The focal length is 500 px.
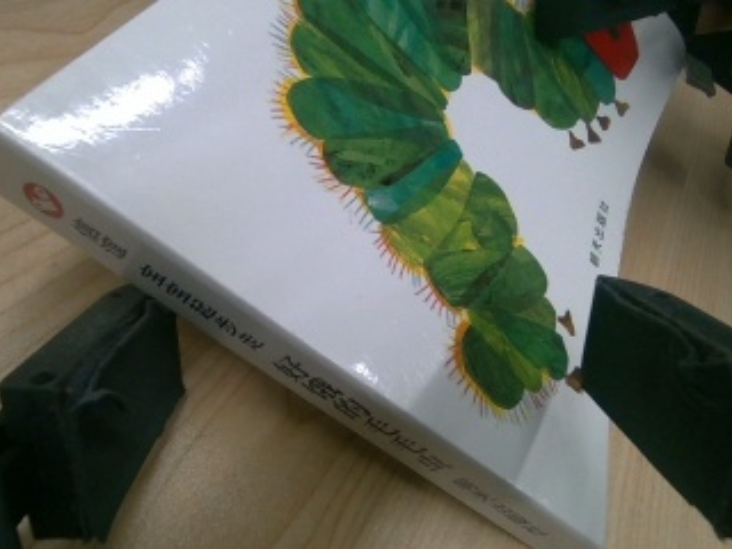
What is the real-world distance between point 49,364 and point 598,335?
8.6cm

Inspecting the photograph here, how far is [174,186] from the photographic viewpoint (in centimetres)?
7.2

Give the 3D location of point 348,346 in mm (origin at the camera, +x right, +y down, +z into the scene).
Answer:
(-3, 11, 79)

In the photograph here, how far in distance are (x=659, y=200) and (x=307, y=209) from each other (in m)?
0.21

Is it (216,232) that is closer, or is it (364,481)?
(216,232)

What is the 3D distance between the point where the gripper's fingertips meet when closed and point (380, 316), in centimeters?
2.9

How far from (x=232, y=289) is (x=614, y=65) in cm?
16.9

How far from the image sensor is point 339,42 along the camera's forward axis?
9.9 centimetres

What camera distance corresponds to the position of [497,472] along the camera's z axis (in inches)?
3.40

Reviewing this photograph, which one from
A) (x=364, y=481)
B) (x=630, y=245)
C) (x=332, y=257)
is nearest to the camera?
(x=332, y=257)

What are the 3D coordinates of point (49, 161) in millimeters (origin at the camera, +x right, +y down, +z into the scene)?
(-43, -15, 63)

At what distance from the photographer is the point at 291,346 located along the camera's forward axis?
0.08 m

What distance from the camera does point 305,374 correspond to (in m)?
0.08

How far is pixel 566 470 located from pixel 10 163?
0.11 metres

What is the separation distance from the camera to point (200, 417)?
9.6cm

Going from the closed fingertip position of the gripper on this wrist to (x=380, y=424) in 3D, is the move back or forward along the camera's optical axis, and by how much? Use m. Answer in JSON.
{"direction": "back", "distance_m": 0.029}

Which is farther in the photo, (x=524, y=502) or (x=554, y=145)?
(x=554, y=145)

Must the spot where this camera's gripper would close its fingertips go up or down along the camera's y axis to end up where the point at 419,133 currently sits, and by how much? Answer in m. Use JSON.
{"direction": "up", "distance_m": 0.036}

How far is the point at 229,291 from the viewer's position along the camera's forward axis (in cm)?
7.2

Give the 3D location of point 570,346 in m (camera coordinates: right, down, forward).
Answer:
(0.043, 0.015, 0.109)

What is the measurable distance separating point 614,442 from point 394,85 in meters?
0.11

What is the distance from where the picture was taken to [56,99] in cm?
6.6

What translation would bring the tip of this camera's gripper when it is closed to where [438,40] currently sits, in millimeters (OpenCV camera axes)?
(15, -64, 9)

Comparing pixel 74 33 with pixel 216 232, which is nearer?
pixel 216 232

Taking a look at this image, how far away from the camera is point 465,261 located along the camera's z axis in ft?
0.33

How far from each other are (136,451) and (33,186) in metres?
0.04

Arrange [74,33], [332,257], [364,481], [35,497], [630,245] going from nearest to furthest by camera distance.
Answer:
1. [35,497]
2. [332,257]
3. [364,481]
4. [74,33]
5. [630,245]
